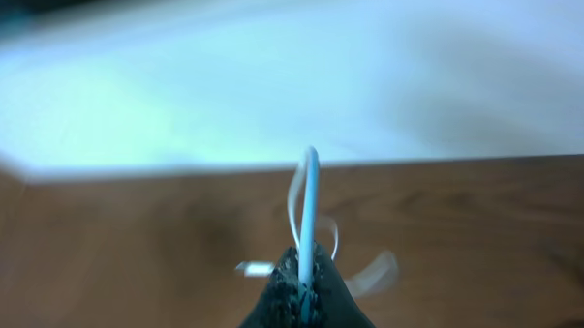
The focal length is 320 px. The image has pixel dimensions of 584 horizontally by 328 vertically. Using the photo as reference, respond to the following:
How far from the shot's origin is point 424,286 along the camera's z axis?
482 mm

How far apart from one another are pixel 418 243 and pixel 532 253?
15.9 cm

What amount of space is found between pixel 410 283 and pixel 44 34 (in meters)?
0.67

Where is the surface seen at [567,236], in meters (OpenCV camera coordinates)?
(0.409, 0.108, 0.458)

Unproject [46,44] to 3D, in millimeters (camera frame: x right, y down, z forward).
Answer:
(-370, -182, 473)

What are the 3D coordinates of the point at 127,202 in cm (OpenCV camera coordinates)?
(-39.8, 9.4, 76.3)

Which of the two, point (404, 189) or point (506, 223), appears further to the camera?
point (404, 189)

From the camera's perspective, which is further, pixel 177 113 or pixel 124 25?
pixel 177 113

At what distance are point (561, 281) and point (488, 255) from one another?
0.09 metres

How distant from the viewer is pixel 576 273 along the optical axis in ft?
1.42

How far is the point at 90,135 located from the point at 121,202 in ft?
0.58

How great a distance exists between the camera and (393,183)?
58.3cm

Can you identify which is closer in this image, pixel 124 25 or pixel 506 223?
pixel 124 25

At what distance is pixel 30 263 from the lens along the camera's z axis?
29.70 inches

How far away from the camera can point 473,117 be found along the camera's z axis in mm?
470

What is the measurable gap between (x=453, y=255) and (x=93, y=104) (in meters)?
0.69

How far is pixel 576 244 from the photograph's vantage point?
451 mm

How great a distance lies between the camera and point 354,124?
52.3cm

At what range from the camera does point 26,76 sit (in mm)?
551

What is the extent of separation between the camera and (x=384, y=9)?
34.5 cm

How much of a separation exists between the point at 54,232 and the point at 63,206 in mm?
72

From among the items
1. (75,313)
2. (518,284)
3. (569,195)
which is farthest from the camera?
(75,313)

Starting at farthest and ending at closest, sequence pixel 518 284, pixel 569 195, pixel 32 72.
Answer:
pixel 32 72, pixel 569 195, pixel 518 284
